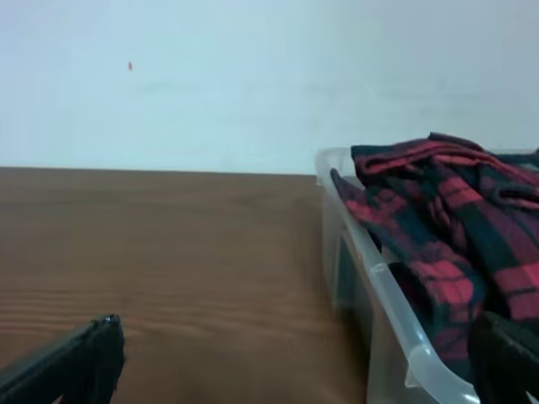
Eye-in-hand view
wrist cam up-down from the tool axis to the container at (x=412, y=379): down by 70 mm
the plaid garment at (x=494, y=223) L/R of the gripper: right
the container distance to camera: 161 mm
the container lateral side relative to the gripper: right
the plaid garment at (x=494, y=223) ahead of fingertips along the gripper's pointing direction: 118 mm
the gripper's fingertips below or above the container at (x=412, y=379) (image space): above
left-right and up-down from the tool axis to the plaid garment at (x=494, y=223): right by 123 mm, then down by 34 mm
